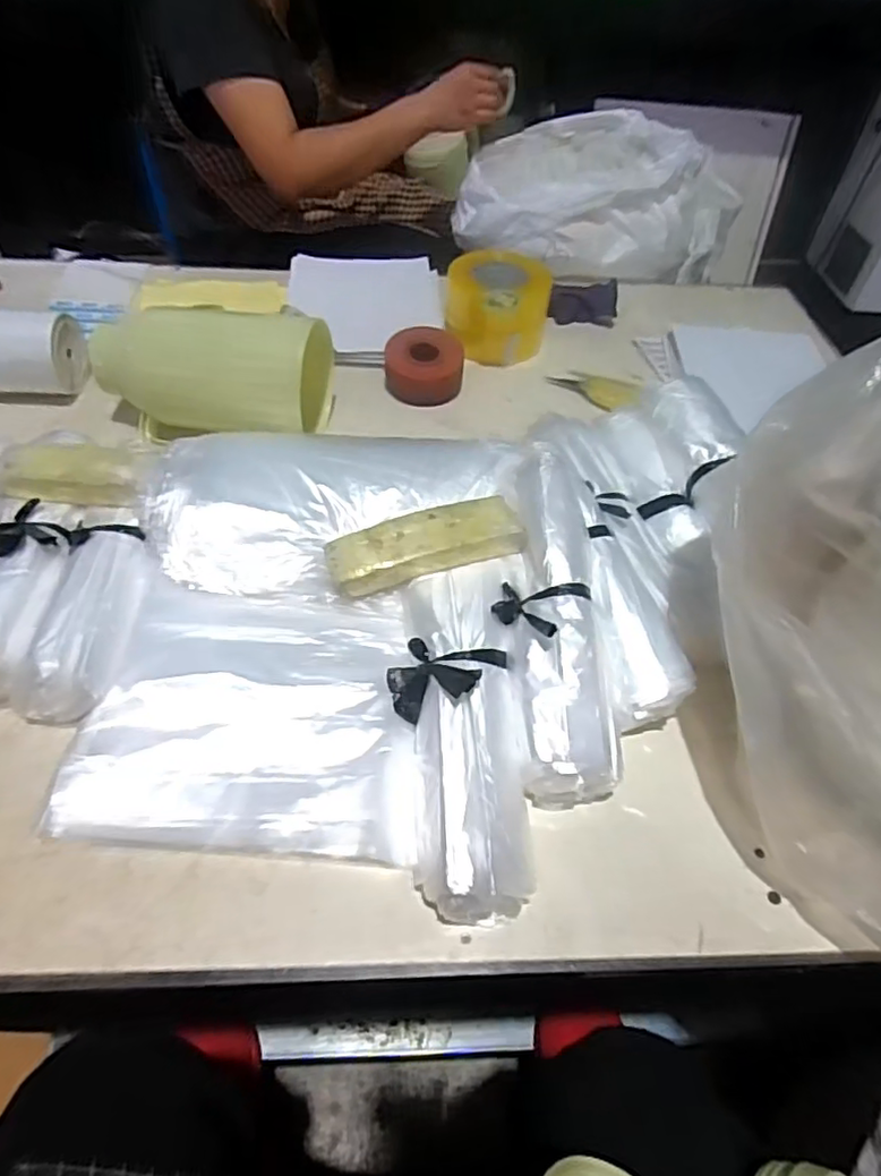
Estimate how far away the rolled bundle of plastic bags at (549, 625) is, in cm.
61.0
